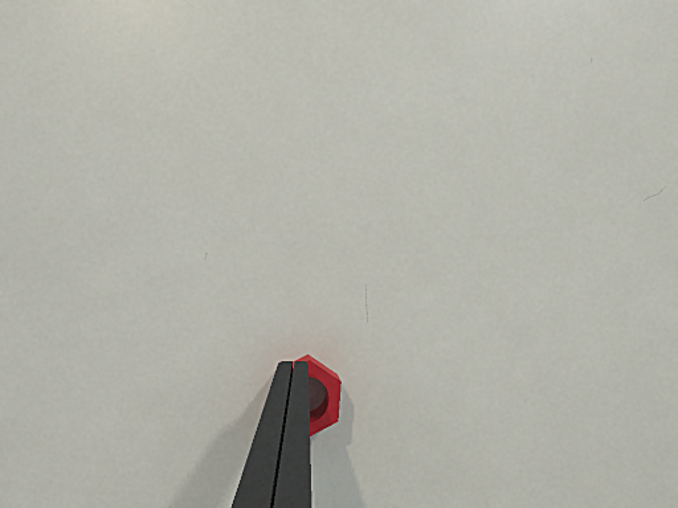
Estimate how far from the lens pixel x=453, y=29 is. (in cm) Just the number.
13.8

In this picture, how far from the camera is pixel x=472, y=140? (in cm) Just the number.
13.6

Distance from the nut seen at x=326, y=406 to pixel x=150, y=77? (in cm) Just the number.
11.5

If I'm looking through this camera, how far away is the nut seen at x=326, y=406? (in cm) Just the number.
11.5

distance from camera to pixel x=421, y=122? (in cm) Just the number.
13.4

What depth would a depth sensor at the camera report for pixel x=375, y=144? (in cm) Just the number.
13.1

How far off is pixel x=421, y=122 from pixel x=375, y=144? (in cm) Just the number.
1.8

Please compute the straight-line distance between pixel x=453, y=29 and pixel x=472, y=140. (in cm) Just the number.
4.0

